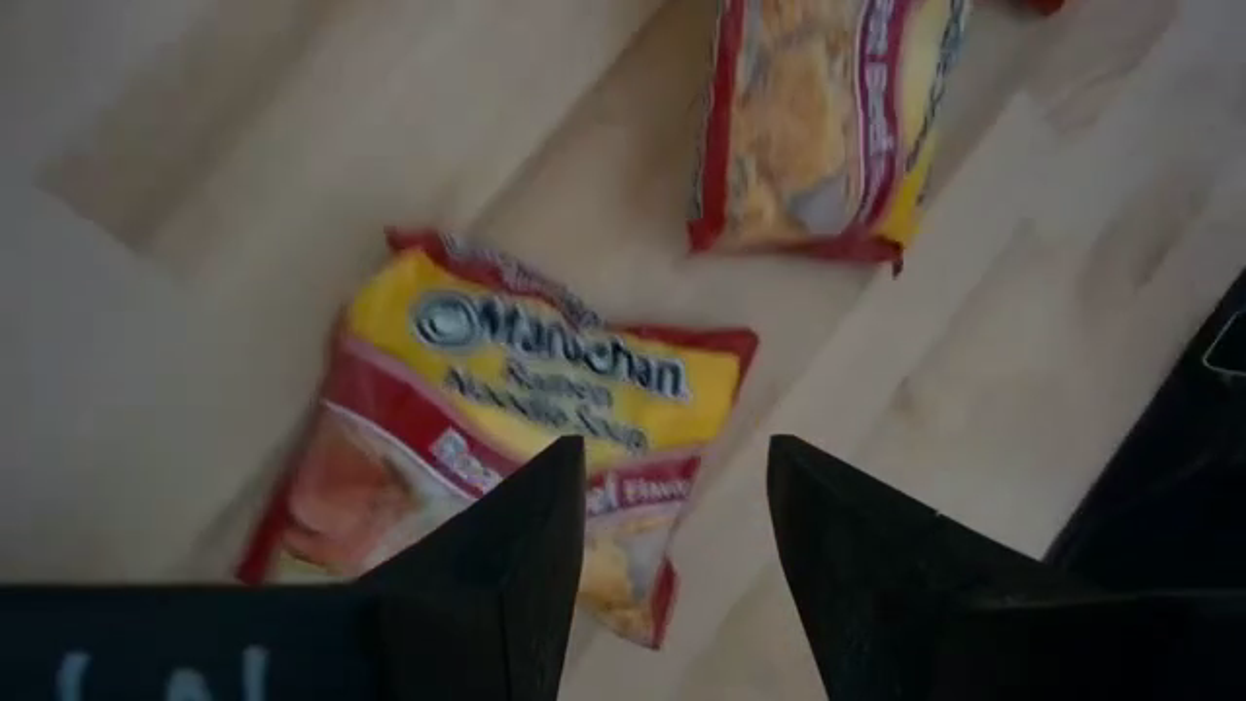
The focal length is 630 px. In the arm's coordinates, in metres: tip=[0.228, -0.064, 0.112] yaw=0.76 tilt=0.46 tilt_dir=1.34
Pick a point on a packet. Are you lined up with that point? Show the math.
Packet: at (832, 67)
Where the gripper would land: (549, 390)
Error right in the image ≈ 0.082 m
Error up in the image ≈ 0.097 m
Image right, in the arm's axes = (cos(yaw), sin(yaw)) = (cos(0.76), sin(0.76)) = (0.725, 0.689)
Image up, in the arm's axes = (-sin(yaw), cos(yaw)) = (-0.689, 0.725)
Move = error right × image right + error up × image up = 0.082 × (0.725, 0.689) + 0.097 × (-0.689, 0.725) = (-0.007, 0.127) m
Target = tip + move = (0.228, -0.064) + (-0.007, 0.127) = (0.221, 0.063) m
Length of the move = √((-0.007)² + 0.127²) = 0.127 m
Lined up (within 0.02 m)? 0.127 ≥ 0.02, so no
